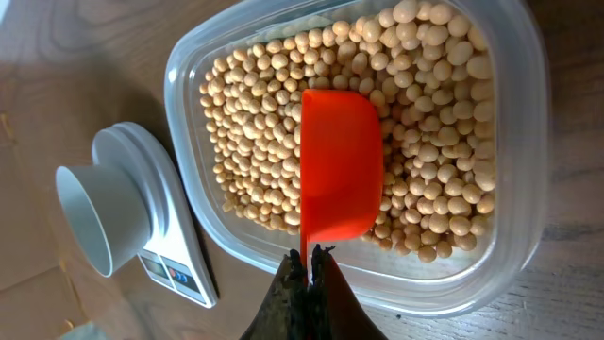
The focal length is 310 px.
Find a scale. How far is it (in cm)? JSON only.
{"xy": [128, 150], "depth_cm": 29.9}
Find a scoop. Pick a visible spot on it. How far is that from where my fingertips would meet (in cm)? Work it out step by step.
Where the fingertips would meet: pixel (298, 280), depth ≈ 9.5 cm
Scoop: pixel (341, 133), depth ≈ 10.7 cm
Forward = object depth - fingertip depth = 10.7 - 9.5 = 1.2 cm
Right of the fingertips ≈ 1.5 cm
Down from the fingertips ≈ -4.7 cm
Distance = √(forward² + right² + down²) = √(1.2² + 1.5² + (-4.7)²) = 5.1 cm
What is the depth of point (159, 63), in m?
0.285
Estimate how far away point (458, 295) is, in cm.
9.5
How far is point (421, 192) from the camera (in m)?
0.114
